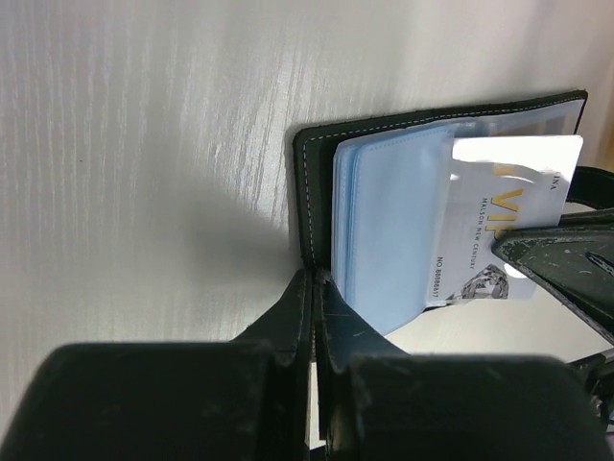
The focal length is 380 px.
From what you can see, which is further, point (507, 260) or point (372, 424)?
point (507, 260)

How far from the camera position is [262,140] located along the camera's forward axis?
0.118 metres

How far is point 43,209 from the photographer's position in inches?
3.86

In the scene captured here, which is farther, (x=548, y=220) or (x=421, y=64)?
(x=548, y=220)

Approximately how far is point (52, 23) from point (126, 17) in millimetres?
16

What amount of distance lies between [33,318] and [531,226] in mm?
188

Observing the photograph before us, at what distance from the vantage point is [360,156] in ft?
0.417

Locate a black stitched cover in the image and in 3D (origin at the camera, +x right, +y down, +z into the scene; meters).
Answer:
(315, 173), at (0.001, -0.020, 0.128)

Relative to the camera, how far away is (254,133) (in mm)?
117

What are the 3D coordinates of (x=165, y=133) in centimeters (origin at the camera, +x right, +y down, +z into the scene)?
(-4.1, -2.7, 10.5)

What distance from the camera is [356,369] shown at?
0.033 metres

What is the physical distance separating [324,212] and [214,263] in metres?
0.043

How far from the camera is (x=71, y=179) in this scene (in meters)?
0.098

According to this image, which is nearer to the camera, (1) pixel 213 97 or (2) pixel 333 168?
(1) pixel 213 97

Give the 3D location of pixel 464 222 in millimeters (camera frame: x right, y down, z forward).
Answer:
(67, -4, 163)

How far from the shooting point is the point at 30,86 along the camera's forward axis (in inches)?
3.42

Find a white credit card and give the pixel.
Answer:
(517,163)

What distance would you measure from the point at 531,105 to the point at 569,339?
0.244 metres

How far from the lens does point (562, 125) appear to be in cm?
18.1
